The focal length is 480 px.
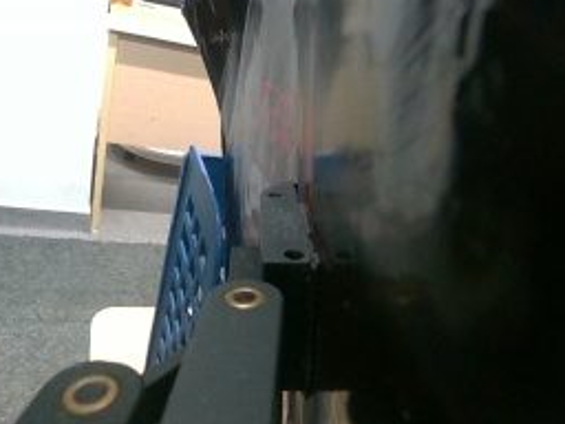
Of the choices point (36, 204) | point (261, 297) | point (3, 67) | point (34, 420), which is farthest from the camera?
point (36, 204)

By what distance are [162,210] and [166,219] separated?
75 mm

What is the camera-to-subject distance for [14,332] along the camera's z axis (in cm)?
119.9

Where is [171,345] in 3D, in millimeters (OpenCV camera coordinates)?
(-63, 75, 271)

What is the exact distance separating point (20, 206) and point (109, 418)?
5.555ft

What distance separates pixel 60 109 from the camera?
1.402 meters

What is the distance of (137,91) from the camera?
4.811ft

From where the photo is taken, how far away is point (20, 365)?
44.26 inches

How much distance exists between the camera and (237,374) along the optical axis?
0.059m

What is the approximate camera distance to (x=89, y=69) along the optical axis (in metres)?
1.365

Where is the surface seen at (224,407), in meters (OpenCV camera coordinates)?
(-0.007, 0.022, 0.054)

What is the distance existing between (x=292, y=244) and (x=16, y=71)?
1.493 m

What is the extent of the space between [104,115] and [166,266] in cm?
129.2

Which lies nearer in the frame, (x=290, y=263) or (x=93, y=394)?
(x=93, y=394)

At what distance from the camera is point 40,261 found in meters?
1.438

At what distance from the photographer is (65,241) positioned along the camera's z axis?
1.546 metres

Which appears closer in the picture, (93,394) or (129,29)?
(93,394)

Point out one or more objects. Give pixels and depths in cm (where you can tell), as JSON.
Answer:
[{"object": "glossy magazine", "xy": [312, 96]}, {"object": "blue file holder", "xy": [193, 250], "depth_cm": 23.7}]
